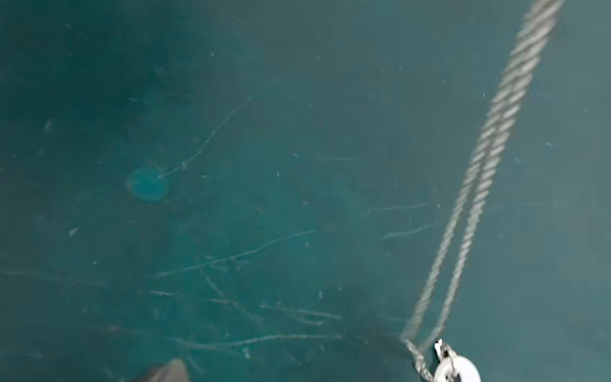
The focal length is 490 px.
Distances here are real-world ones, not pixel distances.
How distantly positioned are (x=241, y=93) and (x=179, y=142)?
3.3 centimetres

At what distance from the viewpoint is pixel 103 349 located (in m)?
0.16

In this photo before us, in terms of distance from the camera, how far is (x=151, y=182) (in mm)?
189

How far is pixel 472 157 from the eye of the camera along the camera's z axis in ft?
0.68

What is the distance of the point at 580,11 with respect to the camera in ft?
0.91

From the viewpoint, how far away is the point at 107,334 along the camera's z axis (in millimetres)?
163

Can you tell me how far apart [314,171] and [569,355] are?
0.12 m

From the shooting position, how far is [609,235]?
194 millimetres

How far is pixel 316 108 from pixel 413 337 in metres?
0.10

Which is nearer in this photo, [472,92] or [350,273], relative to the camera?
[350,273]

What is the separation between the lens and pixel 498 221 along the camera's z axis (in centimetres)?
19.3

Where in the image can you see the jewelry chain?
(516, 77)

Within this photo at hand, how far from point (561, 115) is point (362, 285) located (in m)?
0.14

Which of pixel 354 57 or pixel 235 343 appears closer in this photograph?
pixel 235 343

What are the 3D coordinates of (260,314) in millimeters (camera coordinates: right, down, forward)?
(-12, 36, 169)

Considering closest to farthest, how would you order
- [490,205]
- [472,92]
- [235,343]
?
[235,343], [490,205], [472,92]

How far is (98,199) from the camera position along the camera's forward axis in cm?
18.3

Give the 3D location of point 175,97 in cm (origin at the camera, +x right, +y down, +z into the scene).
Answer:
(-4.9, -3.6, 20.8)
